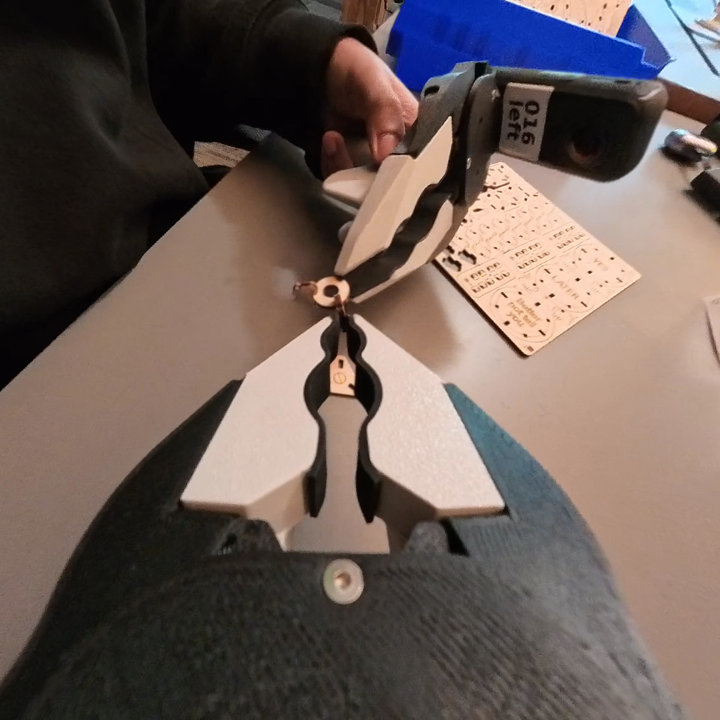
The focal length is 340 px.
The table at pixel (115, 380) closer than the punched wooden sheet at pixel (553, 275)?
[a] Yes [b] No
[a] Yes
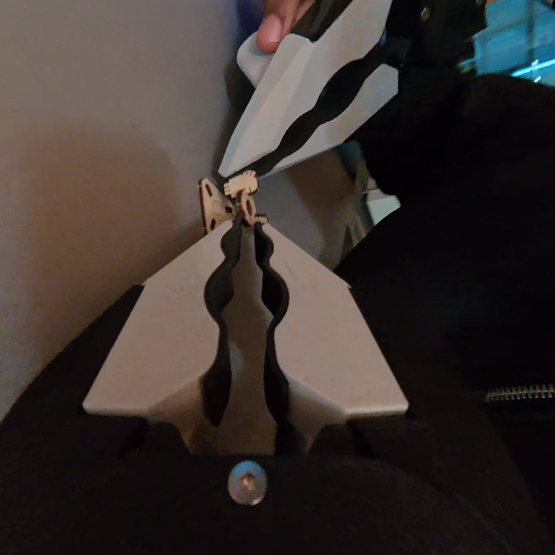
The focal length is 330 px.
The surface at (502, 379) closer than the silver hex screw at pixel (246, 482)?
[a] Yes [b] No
[b] No
